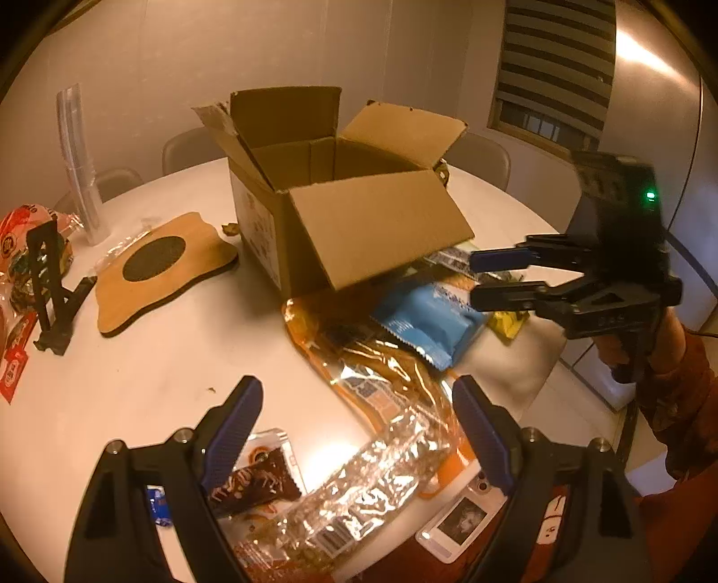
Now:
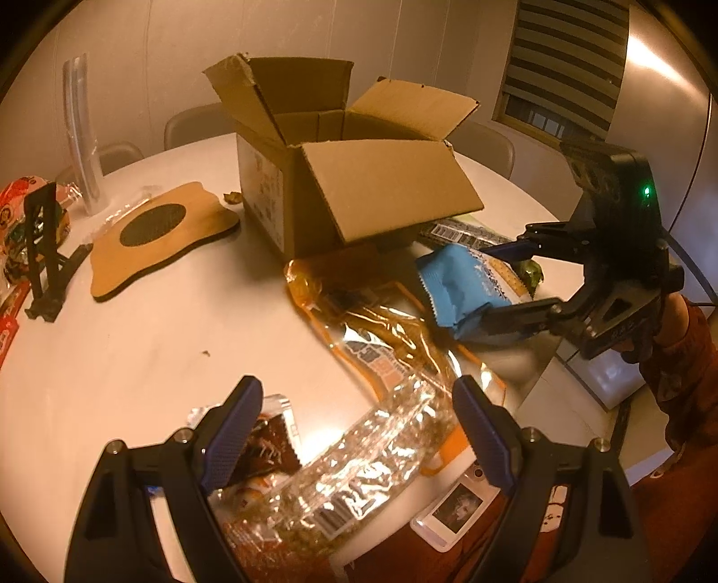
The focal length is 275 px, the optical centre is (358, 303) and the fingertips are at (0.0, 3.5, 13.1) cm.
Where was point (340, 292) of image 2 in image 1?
[337, 328]
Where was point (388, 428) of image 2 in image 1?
[385, 458]
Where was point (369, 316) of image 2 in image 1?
[365, 352]
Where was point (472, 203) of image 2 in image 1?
[463, 233]
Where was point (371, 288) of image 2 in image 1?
[366, 323]
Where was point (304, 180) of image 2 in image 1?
[293, 226]
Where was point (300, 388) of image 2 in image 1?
[301, 422]
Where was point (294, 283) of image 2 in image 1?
[292, 322]
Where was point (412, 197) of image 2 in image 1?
[400, 234]
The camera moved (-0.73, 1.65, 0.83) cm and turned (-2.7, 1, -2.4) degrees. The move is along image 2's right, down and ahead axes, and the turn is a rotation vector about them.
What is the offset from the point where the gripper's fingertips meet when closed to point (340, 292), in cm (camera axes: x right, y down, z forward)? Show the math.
In image 1: (337, 328)
Lens distortion: small
Without the rotation = (337, 328) rotated by (2.7, -1, 2.4) degrees = (331, 314)
Disparity in y = 314 - 292 = 22 px
Pixels from centre = 314 - 303 = 11 px
Depth = (focal length * move down - pixels from centre * move ahead) / disparity = (275 * 1.65 - 11 * 0.83) / 22 = (453.75 - 9.13) / 22 = 444.62 / 22 = 20.2 cm
Right of the camera = (x - centre x) * depth / focal length = (340 - 358) * 20.2 / 275 = -1.3 cm
Down from the camera = (y - centre y) * depth / focal length = (292 - 303) * 20.2 / 275 = -0.8 cm
From the fingertips = (right, down, depth) - fingertips = (-1.3, -0.8, 20.2) - (0.0, 3.5, 13.1) = (-1.3, -4.3, 7.1) cm
Is that point where the fingertips would close? no
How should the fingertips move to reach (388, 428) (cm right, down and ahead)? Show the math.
In image 1: (385, 458)
Lens distortion: significant, but it mostly cancels in the depth
Without the rotation = (385, 458) rotated by (2.7, -1, 2.4) degrees = (373, 442)
Disparity in x = 373 - 388 = -15 px
Pixels from centre = 373 - 358 = 15 px
Depth = (focal length * move right - pixels from centre * move ahead) / disparity = (275 * (-0.73) - 15 * 0.83) / (-15) = (-200.75 - 12.45) / (-15) = -213.2 / (-15) = 14.2 cm
Right of the camera ≈ 1.6 cm
Down from the camera ≈ 7.0 cm
From the fingertips = (right, down, depth) - fingertips = (1.6, 7.0, 14.2) - (0.0, 3.5, 13.1) = (1.6, 3.5, 1.1) cm
Is that point where the fingertips would close? no
